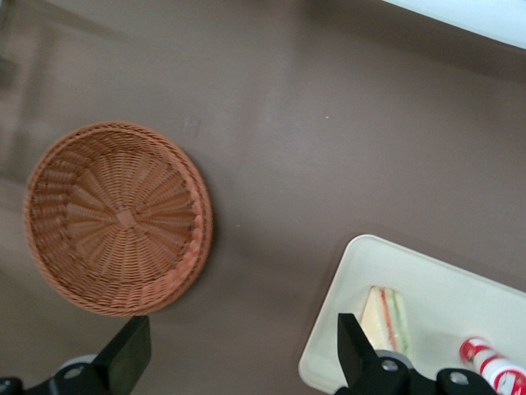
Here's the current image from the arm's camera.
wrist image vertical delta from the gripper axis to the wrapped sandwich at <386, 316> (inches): down 7.0
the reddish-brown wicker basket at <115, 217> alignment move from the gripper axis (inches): left 9.1 / down 1.3
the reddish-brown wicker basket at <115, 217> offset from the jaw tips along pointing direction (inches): 14.1
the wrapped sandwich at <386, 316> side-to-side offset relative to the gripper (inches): right 8.0
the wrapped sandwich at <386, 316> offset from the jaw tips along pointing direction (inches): 12.0
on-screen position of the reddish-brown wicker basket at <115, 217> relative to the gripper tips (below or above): above
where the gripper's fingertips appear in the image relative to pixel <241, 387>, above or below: above
